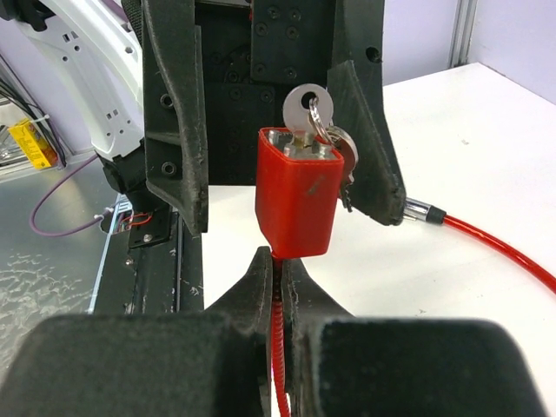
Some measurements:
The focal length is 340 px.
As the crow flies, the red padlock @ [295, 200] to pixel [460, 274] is 403 millimetres.
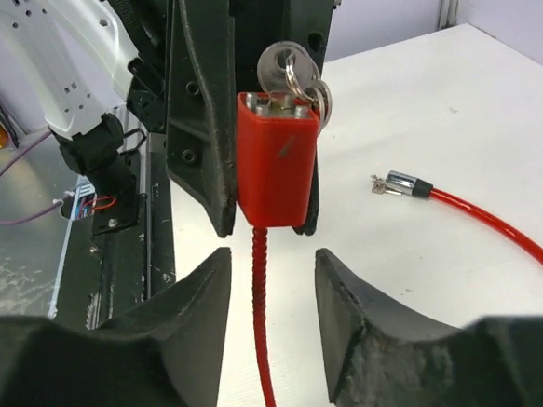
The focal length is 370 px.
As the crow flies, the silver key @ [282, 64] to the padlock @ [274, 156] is 26 millimetres.
